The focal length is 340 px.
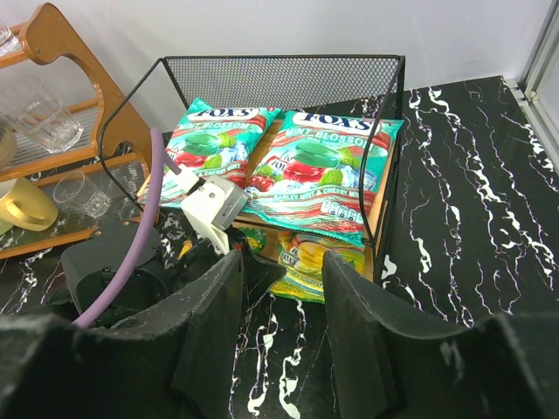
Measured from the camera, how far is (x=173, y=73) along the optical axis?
44.0 centimetres

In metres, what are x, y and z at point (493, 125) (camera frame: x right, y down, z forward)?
(0.347, -0.145, 0.556)

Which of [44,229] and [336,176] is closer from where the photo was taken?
[336,176]

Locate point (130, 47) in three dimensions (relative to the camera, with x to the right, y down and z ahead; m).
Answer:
(-0.260, -0.282, 0.577)

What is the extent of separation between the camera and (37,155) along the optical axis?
544mm

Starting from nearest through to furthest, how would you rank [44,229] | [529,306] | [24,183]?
[529,306] → [24,183] → [44,229]

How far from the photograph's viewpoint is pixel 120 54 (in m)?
0.586

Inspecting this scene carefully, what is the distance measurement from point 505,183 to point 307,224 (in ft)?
1.180

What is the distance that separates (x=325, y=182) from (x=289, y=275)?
0.552 feet

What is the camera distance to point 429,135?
575 millimetres

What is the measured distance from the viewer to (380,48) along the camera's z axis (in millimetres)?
581

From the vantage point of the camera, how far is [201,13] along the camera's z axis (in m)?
0.531

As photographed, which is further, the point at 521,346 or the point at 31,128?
the point at 31,128

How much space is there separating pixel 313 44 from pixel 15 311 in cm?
67.5

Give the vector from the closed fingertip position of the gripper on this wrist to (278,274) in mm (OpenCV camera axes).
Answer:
(-4, 56, 272)

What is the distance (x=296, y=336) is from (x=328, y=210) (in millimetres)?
215

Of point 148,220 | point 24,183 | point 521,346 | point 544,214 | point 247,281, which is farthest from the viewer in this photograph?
point 24,183

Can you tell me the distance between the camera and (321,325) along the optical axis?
17.51 inches

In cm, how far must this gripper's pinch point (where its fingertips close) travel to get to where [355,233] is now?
16.0

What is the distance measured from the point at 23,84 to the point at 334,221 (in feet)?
1.755

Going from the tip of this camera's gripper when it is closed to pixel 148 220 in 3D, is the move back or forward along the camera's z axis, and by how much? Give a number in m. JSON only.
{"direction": "forward", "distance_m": 0.079}

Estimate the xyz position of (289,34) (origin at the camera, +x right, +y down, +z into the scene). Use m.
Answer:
(0.011, -0.295, 0.560)

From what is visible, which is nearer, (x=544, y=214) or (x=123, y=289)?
(x=123, y=289)

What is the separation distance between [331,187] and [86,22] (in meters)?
0.508

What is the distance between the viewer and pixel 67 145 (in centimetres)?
53.3

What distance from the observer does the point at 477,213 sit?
0.479 meters

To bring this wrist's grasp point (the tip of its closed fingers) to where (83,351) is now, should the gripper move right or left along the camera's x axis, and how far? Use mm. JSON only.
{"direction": "left", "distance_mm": 20}
